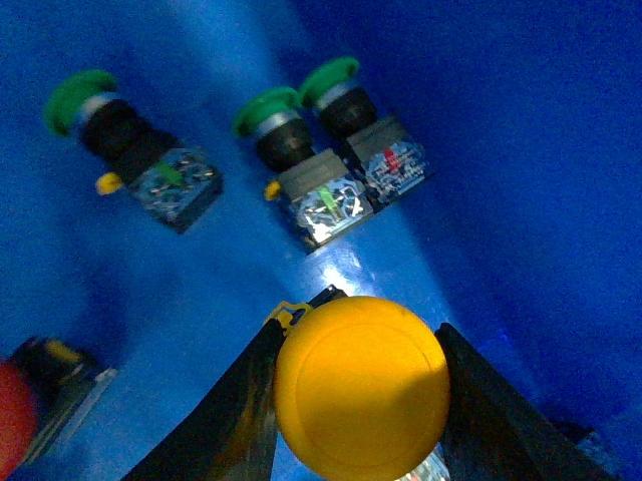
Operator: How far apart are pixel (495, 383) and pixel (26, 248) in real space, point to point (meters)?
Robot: about 0.206 m
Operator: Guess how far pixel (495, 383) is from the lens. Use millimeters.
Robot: about 75 mm
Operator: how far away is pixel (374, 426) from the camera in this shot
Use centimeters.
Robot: about 8.0 cm
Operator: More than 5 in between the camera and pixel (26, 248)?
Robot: yes
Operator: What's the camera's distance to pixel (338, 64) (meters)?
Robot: about 0.200 m
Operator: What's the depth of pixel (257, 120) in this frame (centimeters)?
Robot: about 19.0 cm
